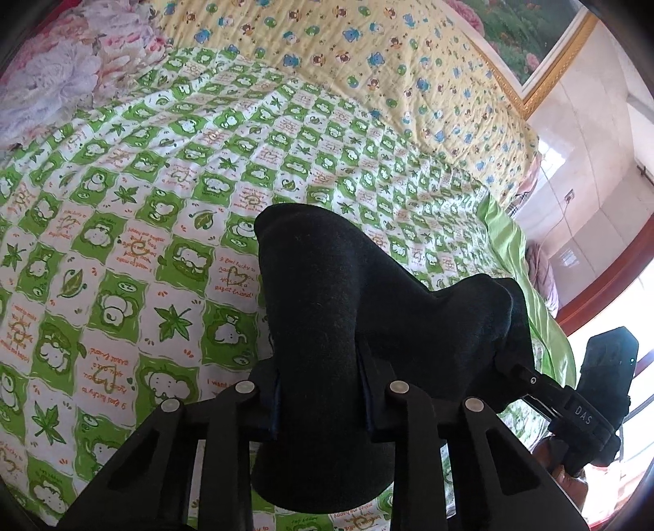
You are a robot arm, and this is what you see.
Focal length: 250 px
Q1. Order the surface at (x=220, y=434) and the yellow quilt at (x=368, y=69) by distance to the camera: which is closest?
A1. surface at (x=220, y=434)

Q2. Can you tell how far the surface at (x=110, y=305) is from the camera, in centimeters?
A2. 12

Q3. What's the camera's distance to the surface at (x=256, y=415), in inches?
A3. 3

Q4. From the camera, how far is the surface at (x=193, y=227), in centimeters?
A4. 19

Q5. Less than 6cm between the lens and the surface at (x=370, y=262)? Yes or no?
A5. No

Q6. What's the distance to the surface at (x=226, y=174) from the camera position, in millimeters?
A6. 242

